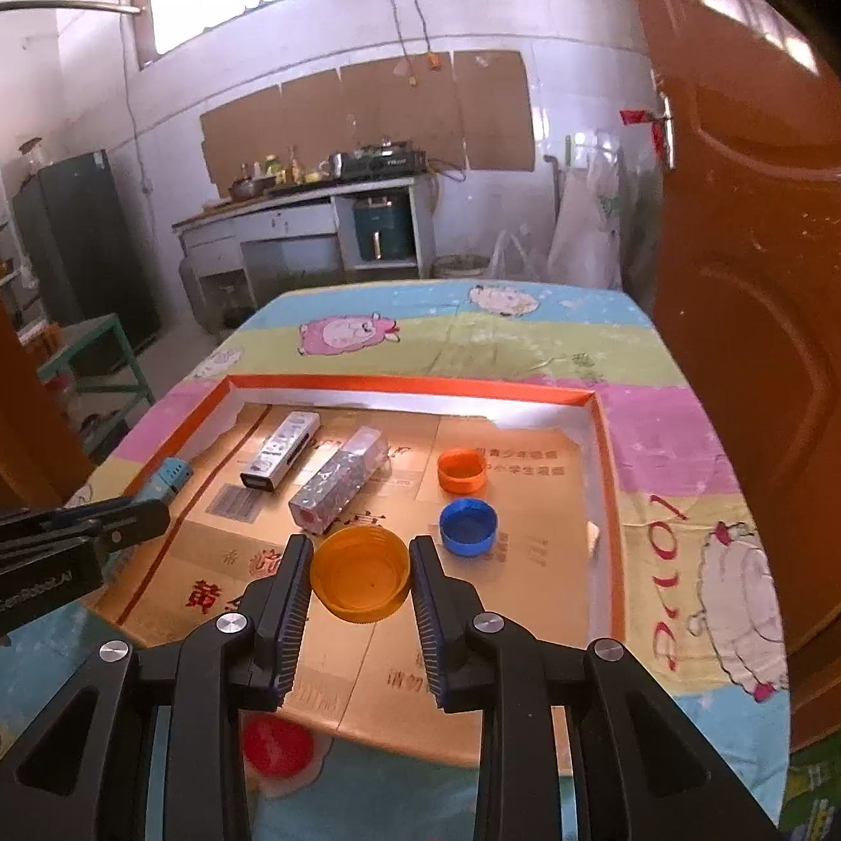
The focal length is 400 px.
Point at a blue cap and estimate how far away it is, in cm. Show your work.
Pixel: (466, 521)
Edges: (440, 527), (497, 527)
Apparent size = 497 - 440 = 57 px
Real size ≈ 3.0 cm
Distance = focal length * real size / apparent size = 400 * 3.0 / 57 = 21.1 cm
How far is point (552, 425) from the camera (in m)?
0.258
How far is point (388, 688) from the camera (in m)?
0.156
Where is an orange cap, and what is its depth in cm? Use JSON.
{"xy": [362, 567], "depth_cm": 11.8}
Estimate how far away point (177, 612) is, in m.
0.200
